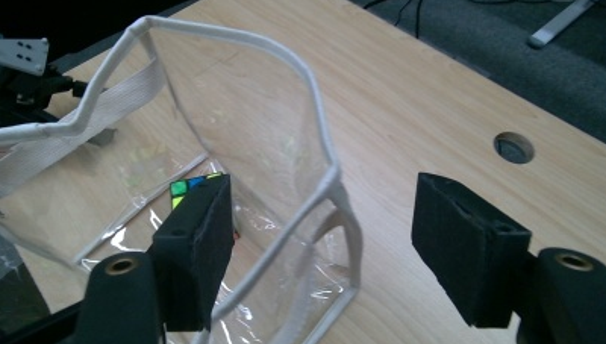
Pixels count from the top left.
Prompt: How far off is the spot at <34, 231> from whoever took this picture?
Response: around 369 mm

Prompt: depth from camera for the spot at <473, 182>
Response: around 403 mm

Prompt: Which is nearer in depth, the spot at <459, 76> or the spot at <506, 8>?
Response: the spot at <459, 76>

Prompt: How far away does the spot at <420, 121> sit from the point where this was shot?
Response: around 449 mm

Prompt: The spot at <570, 15> and the spot at <477, 222>: which one is nearer to the camera?
Response: the spot at <477, 222>

Prompt: Any idea how far the spot at <570, 15> is from the spot at <506, 8>?
Response: around 279 mm

Prompt: Quick check: how far is the spot at <459, 76> from the spot at <473, 182>?
Response: around 180 mm

Prompt: need distance the spot at <420, 121> to the spot at <34, 231>
Response: around 494 mm

